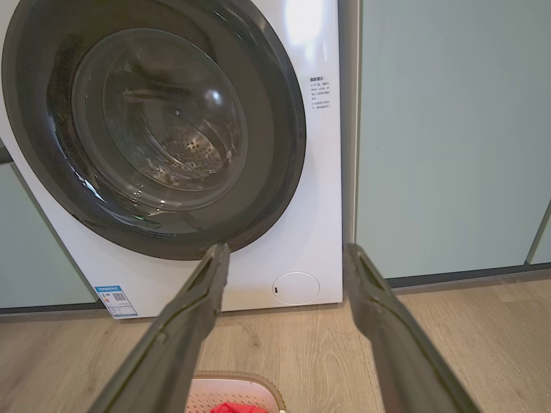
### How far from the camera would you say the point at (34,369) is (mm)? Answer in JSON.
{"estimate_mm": 684}

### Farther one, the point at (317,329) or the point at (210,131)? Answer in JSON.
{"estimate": "point at (317,329)"}

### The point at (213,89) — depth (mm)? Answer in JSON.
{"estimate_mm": 451}

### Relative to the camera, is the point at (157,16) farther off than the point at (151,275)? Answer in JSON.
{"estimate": false}

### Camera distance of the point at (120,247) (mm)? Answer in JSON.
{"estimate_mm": 610}

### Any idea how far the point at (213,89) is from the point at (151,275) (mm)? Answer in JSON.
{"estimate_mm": 441}

